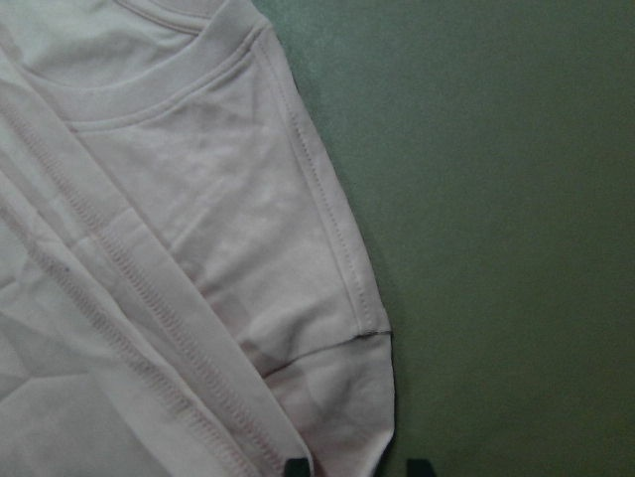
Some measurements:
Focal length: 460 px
* **the sleeve at (327, 258) depth value:** 172 millimetres
* **camera depth of the spot at (296, 36):** 193 millimetres
* **depth at the spot at (252, 270):** 175 millimetres
* **the spot at (340, 305) compared to the spot at (145, 50), nearer:** the spot at (340, 305)
* **distance between the spot at (296, 36) and the spot at (297, 274):** 100 millimetres
* **depth at the spot at (131, 413):** 170 millimetres
